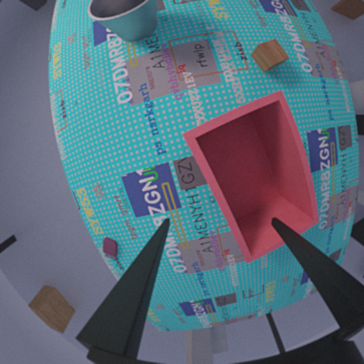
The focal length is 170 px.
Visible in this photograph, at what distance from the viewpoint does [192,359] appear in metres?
0.511

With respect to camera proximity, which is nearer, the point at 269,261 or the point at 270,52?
the point at 270,52

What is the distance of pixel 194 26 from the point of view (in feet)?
0.535

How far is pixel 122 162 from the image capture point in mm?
219

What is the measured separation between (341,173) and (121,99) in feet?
1.239

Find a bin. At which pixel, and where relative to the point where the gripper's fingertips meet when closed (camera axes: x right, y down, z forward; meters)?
(257, 172), offset (0.066, -0.048, 0.070)

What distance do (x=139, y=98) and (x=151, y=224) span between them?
0.587 ft

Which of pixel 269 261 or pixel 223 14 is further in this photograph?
pixel 269 261

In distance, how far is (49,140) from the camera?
93.7 cm

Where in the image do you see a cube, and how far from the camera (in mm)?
[269, 55], 141 mm

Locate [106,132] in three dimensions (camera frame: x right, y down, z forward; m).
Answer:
(-0.106, -0.067, 0.210)

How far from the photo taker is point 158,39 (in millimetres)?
172

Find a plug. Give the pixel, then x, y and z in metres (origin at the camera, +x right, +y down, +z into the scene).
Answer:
(110, 248), at (-0.122, 0.111, 0.248)

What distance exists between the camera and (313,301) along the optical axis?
126.6 centimetres

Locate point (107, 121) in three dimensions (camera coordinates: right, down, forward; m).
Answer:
(-0.103, -0.083, 0.205)

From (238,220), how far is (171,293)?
205 mm

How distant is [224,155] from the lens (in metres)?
0.206

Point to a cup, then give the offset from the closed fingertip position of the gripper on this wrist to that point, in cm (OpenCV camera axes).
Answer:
(128, 22), offset (-10.0, -21.2, -2.0)

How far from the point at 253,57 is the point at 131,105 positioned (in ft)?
0.591

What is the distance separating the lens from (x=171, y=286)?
0.273 m

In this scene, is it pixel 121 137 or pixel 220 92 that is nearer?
pixel 220 92
